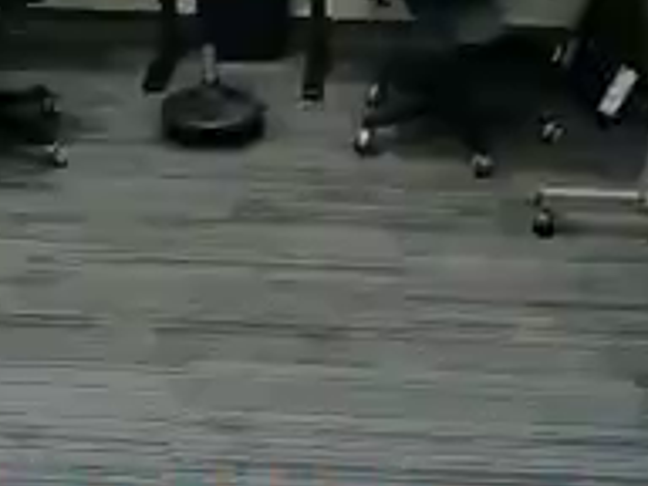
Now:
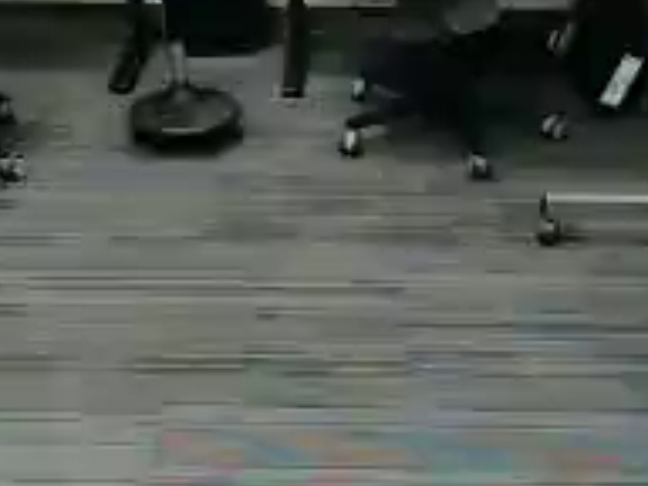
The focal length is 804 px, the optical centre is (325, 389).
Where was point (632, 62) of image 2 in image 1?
[629, 75]
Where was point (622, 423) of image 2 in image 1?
[600, 386]
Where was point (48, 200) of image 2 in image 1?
[88, 185]
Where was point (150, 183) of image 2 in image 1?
[180, 172]
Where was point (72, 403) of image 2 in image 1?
[109, 355]
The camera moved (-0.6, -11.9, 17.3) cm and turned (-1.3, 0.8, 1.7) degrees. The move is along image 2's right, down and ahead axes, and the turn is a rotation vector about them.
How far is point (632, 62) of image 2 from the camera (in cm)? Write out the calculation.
Same point in image 1: (629, 75)
Lens distortion: small
Without the rotation = (629, 75) rotated by (1.3, -0.8, -1.7) degrees = (609, 47)
Disparity in x = 609 - 632 = -23 px
Pixels from centre = 609 - 325 = 284 px
Depth = (focal length × move right - pixels from centre × move ahead) / disparity = (804 × (-0.6) - 284 × 17.3) / (-23) = (-482.4 - 4913.2) / (-23) = -5395.6 / (-23) = 234.6 cm
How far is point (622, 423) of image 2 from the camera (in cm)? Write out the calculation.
Same point in image 1: (600, 386)
Lens distortion: small
Without the rotation = (600, 386) rotated by (1.3, -0.8, -1.7) degrees = (587, 360)
Disparity in y = 360 - 423 = -63 px
Pixels from centre = 360 - 389 = -29 px
Depth = (focal length × move down - pixels from centre × move ahead) / disparity = (804 × (-11.9) - (-29) × 17.3) / (-63) = (-9567.6 - (-501.7)) / (-63) = -9065.9 / (-63) = 143.9 cm
